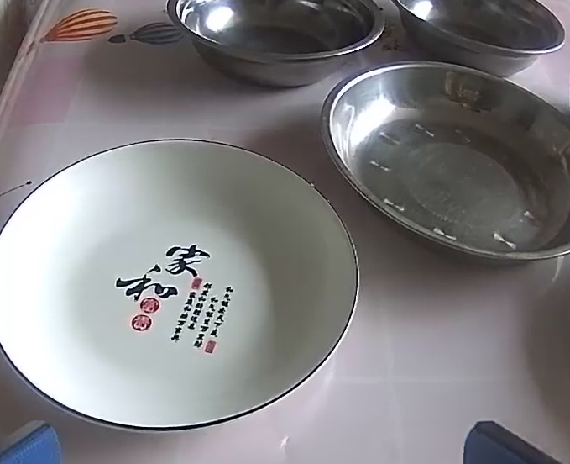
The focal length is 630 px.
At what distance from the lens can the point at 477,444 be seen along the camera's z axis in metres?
0.128

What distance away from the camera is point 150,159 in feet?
1.182

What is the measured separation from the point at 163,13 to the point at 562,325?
1.413 feet

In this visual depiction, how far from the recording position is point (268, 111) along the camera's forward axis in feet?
1.477

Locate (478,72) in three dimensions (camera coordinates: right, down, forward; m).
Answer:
(0.146, -0.122, 0.450)

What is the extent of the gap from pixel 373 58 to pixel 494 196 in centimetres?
17.9

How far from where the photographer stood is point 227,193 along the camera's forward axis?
1.174 ft

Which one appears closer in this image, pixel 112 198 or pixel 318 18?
pixel 112 198

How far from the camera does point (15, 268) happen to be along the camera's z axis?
0.298m

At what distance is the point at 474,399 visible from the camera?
0.301 meters

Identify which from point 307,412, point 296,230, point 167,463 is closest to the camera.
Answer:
point 167,463

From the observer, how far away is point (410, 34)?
0.523 meters

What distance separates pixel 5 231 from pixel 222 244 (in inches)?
4.67

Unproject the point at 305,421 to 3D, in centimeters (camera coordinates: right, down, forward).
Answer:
(1.0, 8.9, 28.5)

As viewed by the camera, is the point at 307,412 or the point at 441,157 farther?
the point at 441,157

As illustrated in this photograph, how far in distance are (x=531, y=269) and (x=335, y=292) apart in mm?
141

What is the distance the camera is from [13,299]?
28.7 cm

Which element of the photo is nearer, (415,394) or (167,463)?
(167,463)

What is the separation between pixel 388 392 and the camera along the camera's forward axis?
299 millimetres

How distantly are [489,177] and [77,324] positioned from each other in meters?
0.288

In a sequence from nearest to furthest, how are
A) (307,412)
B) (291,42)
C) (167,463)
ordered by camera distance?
1. (167,463)
2. (307,412)
3. (291,42)

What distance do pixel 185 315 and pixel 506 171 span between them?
25.5 centimetres

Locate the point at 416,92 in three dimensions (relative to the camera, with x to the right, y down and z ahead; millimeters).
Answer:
(99, -105, 456)
